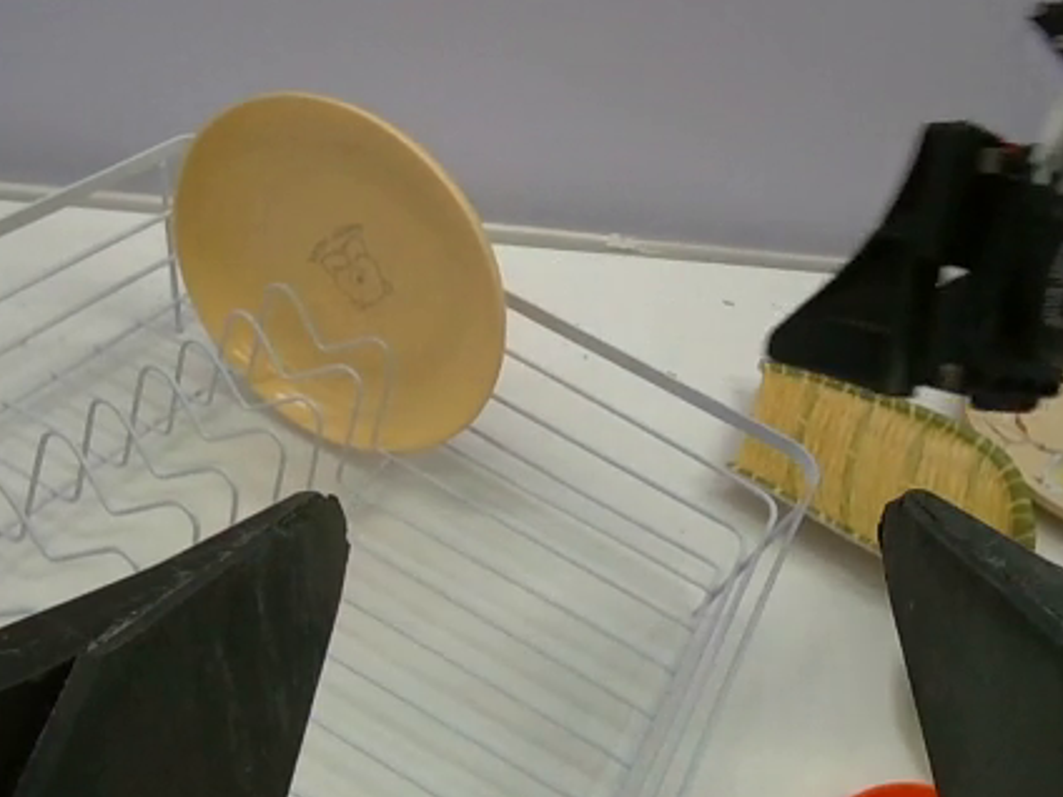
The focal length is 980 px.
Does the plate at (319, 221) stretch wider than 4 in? Yes
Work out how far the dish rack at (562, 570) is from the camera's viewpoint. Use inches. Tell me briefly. That's 21.7 in.
